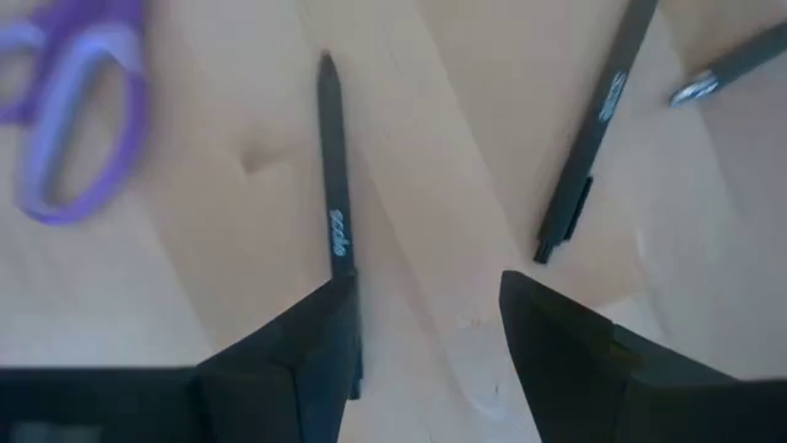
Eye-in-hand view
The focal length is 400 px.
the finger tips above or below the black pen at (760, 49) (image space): below
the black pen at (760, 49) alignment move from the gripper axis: right: 14.3 cm and up: 6.4 cm
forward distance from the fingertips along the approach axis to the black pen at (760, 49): 8.6 cm
